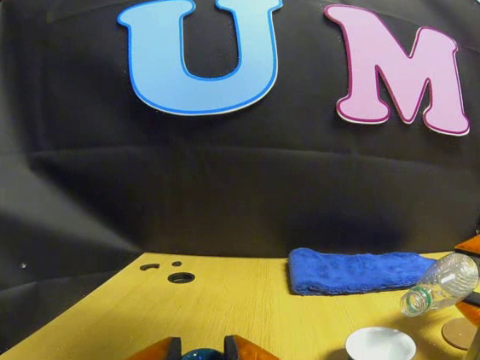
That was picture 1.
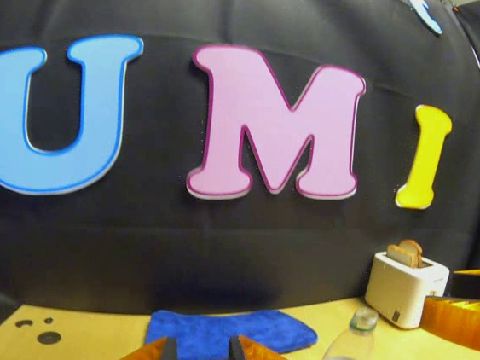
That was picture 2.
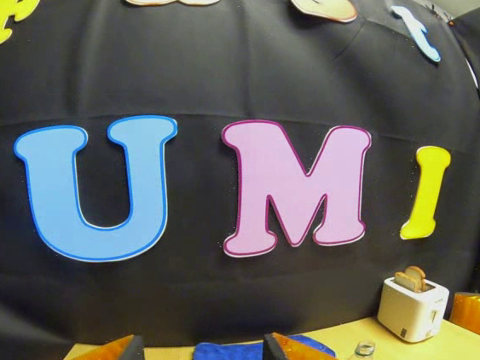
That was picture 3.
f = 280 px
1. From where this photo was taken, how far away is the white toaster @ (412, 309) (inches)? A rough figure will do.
21in
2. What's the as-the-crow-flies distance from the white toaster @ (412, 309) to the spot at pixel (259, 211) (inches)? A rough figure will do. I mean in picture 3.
21in
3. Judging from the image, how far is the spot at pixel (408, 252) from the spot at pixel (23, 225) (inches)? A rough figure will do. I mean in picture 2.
33in
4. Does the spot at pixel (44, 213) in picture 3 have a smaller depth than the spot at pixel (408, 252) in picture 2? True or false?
true
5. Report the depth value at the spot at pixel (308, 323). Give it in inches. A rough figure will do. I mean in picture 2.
21in
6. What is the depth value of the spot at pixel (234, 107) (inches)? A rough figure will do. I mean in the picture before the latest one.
17in
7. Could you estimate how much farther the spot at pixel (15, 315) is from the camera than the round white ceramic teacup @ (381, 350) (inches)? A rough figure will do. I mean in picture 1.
8in
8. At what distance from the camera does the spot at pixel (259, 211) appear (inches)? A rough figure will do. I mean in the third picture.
21in
